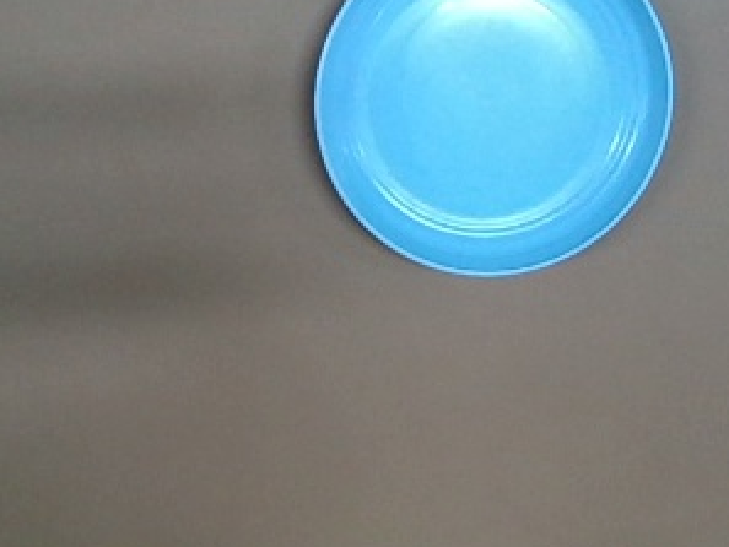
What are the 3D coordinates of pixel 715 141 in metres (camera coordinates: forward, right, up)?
(0.548, 0.205, 0.078)

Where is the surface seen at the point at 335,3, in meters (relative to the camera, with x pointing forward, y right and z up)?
(0.521, -0.016, 0.150)

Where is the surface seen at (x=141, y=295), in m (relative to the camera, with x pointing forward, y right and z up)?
(0.576, -0.135, -0.013)

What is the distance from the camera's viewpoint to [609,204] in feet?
1.77

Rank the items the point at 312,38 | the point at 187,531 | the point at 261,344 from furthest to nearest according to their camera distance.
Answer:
the point at 187,531
the point at 261,344
the point at 312,38

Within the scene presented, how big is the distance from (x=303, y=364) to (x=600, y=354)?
18.5cm

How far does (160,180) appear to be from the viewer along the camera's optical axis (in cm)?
55.3

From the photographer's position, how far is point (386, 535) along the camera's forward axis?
633 millimetres

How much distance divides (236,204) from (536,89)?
7.30 inches

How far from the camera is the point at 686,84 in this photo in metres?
0.54

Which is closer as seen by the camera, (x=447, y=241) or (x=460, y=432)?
(x=447, y=241)

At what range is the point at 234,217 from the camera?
22.07 inches

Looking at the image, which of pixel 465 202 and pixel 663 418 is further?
pixel 663 418

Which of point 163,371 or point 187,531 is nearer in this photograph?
point 163,371

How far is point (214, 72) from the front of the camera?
532mm

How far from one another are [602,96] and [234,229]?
0.744 ft

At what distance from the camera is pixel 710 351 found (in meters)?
0.59

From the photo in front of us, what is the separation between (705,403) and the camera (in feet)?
1.98

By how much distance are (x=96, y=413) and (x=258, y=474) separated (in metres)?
0.11

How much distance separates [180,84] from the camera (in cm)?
53.5

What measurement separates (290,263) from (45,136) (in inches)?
6.27

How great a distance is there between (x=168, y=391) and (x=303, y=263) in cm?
11.9

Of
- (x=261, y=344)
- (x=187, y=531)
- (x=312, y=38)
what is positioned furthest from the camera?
(x=187, y=531)
